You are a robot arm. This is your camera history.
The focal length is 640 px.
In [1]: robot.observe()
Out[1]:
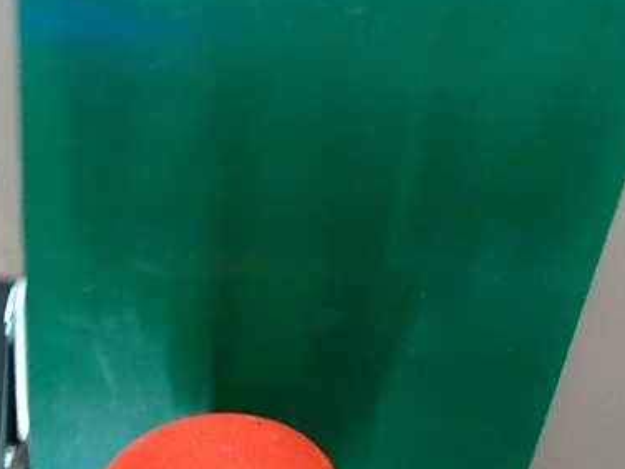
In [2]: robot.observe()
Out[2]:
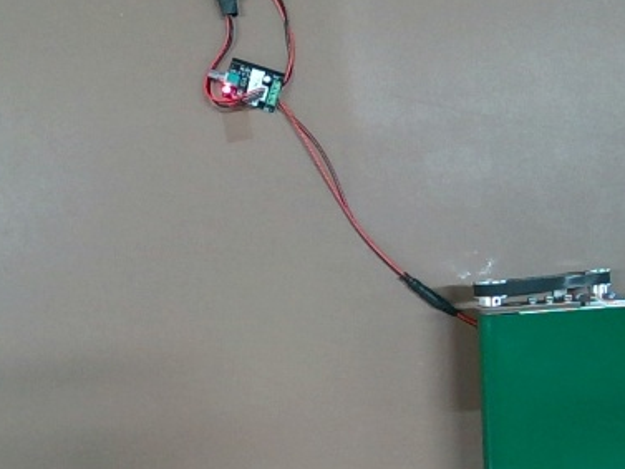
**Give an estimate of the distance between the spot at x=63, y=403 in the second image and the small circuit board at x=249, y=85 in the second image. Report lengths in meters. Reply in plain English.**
Approximately 0.341 metres.

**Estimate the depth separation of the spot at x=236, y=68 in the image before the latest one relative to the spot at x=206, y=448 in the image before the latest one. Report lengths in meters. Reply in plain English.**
Close to 0.033 metres.

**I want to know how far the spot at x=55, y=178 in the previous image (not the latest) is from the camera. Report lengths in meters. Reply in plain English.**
That's 0.152 metres.

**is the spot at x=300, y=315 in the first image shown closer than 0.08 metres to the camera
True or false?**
False.

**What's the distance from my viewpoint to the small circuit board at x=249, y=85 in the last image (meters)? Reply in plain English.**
Roughly 0.576 metres.

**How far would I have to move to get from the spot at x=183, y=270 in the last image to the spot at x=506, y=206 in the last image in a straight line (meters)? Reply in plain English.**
They're about 0.298 metres apart.

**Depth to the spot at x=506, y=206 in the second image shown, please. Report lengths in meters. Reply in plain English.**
Estimated at 0.593 metres.

